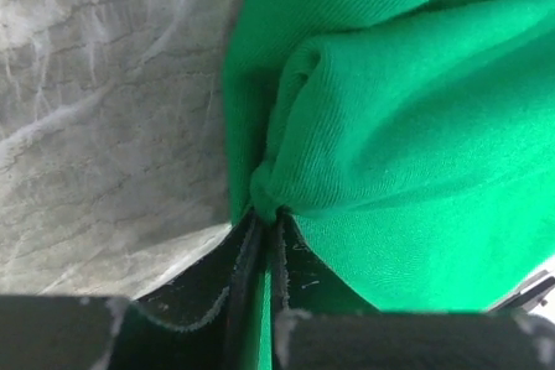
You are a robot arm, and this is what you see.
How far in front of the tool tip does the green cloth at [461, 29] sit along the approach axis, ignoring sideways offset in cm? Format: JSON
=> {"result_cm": 1.8}
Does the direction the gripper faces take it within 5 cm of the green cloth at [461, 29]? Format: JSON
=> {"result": false}
